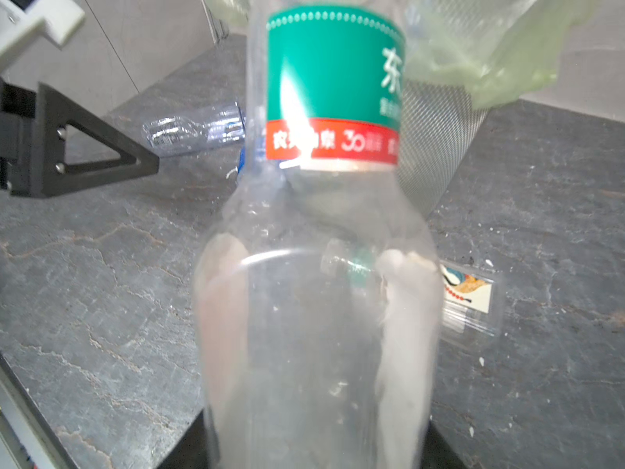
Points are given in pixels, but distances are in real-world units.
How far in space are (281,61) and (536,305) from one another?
0.33 meters

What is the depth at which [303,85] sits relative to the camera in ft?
0.21

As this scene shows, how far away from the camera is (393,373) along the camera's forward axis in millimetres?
64

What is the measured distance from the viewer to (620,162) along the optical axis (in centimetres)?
36.1

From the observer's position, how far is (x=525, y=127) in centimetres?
41.6

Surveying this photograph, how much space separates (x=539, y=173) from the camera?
36.2 cm

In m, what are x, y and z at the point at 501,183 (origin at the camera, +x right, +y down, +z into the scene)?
(0.260, -0.066, 0.358)

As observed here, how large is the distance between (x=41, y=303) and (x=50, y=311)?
2.1 centimetres

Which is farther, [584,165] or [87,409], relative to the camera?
[584,165]

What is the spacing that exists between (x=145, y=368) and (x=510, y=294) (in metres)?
0.38

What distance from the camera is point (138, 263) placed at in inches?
13.19

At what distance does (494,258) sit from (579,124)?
30.4 centimetres

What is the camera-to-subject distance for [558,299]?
27.0cm

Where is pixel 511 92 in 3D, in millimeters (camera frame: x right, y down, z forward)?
(121, -81, 158)

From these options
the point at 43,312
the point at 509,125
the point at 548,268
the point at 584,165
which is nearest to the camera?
the point at 548,268

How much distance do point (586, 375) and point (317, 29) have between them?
0.34 m

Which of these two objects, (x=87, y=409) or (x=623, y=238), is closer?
(x=87, y=409)

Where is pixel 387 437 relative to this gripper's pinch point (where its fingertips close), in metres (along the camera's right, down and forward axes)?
(0.019, -0.004, -0.031)

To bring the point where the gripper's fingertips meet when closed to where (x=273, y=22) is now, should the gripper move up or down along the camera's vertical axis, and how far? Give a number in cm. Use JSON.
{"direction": "up", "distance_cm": 10.1}

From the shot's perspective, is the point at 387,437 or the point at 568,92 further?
the point at 568,92

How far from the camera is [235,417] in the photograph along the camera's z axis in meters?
0.06

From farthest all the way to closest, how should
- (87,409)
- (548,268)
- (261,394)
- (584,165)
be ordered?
(584,165), (548,268), (87,409), (261,394)

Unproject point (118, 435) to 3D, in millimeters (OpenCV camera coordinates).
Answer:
(-175, 170, 237)

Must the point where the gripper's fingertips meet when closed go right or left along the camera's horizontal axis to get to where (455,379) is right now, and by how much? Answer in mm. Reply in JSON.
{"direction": "right", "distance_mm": 131}

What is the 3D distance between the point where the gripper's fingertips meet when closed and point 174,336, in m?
0.24

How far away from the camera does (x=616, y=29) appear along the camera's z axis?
14.64 inches

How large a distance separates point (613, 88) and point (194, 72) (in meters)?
0.78
